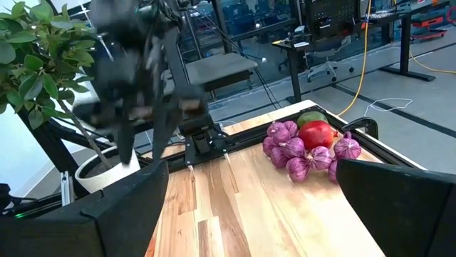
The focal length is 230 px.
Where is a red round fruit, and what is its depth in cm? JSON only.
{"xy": [317, 134], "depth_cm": 52.5}
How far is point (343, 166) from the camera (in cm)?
10.1
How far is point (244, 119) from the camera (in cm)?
308.8
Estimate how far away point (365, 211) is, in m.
0.088
